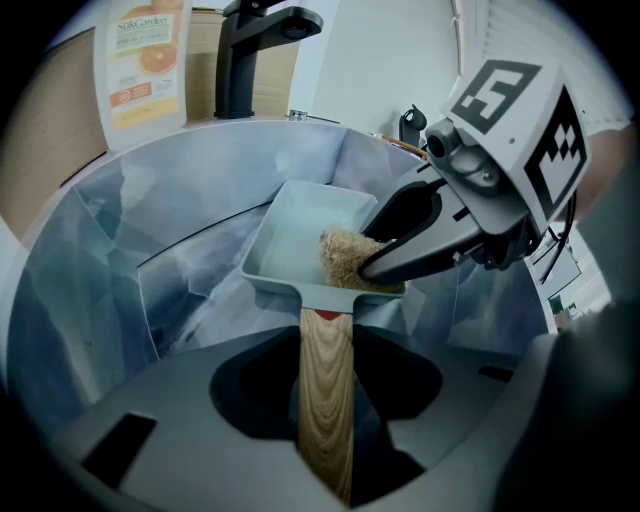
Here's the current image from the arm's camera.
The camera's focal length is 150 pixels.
Of pixel [248, 174] and pixel [254, 219], the shallower in depth is pixel [248, 174].
Ranking pixel [206, 218] and pixel [231, 292] by depth, the farther comes out as pixel [206, 218].
The estimated distance from pixel [288, 241] to pixel [290, 266] is 4.1 cm.
Seen from the camera, pixel [209, 133] lies at a depth of 11.2 cm.
The straight-line distance between pixel [248, 174] and pixel [209, 133] is 7.7 cm.
In this image, the depth of pixel [288, 241] is roughly 20.1 cm.
From the viewpoint of this photo, pixel [290, 266] is 17.6 cm away.
